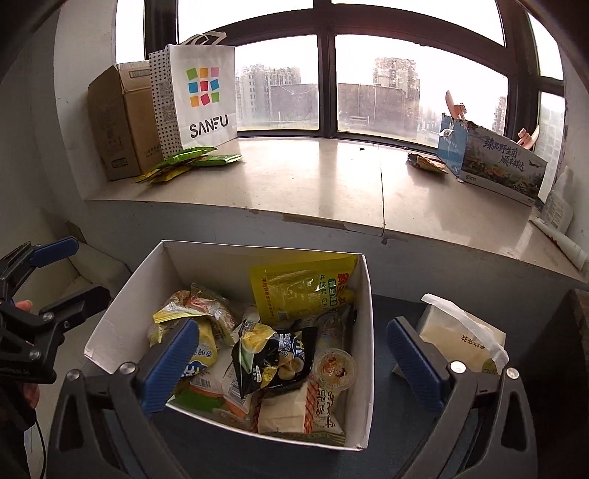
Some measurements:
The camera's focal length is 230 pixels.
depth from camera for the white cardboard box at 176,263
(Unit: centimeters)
32.3
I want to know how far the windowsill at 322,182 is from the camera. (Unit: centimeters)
40.0
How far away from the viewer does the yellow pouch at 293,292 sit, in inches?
10.2
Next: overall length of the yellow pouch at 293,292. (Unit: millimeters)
109
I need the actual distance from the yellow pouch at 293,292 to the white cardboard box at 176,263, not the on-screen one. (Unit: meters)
0.194
